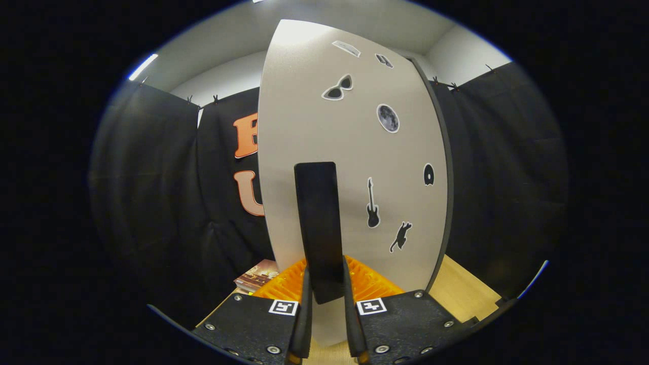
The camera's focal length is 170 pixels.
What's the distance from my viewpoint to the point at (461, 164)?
827 millimetres
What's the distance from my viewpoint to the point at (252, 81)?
1016 millimetres
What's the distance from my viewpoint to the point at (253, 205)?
920 millimetres
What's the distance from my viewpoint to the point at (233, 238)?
921 millimetres
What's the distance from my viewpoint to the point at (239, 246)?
925 millimetres
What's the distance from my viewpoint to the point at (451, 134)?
843 millimetres
